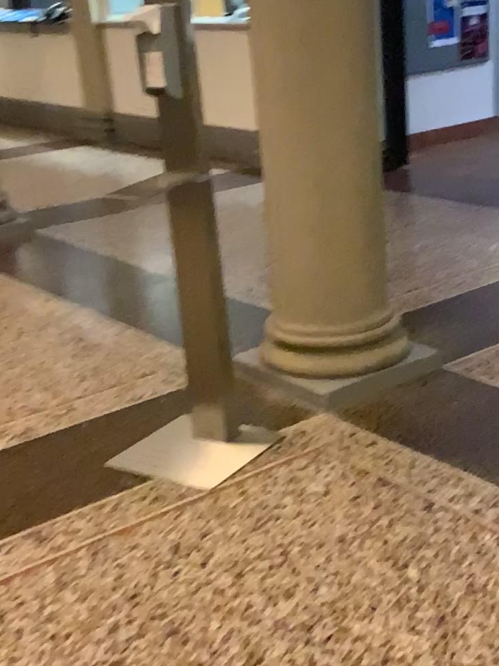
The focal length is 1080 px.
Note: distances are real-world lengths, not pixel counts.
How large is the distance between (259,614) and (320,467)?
74 centimetres

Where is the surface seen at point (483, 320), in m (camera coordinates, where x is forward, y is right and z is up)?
(4.12, 0.90, 0.05)

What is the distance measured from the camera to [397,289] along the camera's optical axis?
4.46 meters

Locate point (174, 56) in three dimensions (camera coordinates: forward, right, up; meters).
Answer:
(2.95, -0.20, 0.75)

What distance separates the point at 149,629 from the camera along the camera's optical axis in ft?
7.99

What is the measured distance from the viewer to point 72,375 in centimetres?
398

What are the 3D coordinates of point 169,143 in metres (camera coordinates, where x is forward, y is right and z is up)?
(3.06, -0.23, 0.54)

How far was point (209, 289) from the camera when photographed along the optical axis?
3.27m

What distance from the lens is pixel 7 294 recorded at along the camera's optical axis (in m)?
5.08

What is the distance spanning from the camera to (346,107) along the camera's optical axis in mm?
3331

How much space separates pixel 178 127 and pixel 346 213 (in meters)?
0.70

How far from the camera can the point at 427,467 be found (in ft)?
10.1

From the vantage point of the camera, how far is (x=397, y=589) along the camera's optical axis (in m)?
2.49

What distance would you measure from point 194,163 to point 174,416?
2.81 feet

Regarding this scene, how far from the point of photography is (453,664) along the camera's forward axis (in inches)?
86.9
